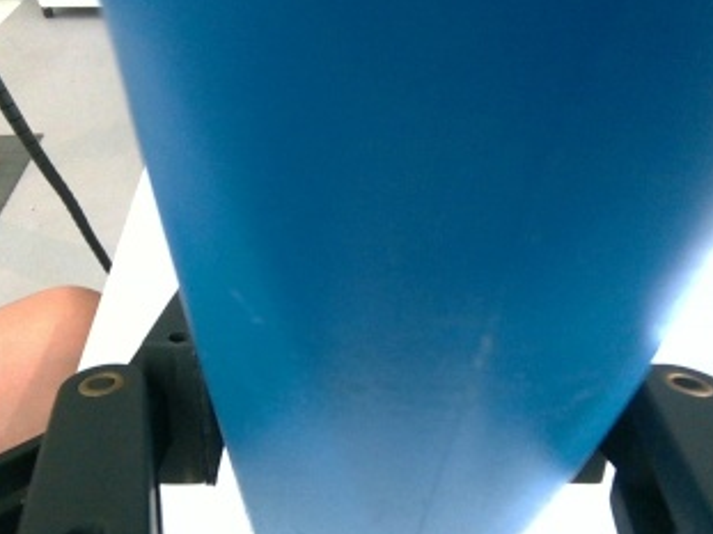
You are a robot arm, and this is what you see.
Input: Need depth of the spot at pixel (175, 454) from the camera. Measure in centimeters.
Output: 7.7 cm
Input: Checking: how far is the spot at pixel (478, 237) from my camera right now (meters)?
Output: 0.042 m
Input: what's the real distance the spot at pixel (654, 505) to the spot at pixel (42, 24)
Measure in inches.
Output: 54.7 in
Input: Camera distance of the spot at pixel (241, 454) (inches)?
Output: 2.9 in
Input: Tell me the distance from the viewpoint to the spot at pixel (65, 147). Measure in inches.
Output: 30.8 in
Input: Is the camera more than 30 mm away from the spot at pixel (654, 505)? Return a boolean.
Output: True
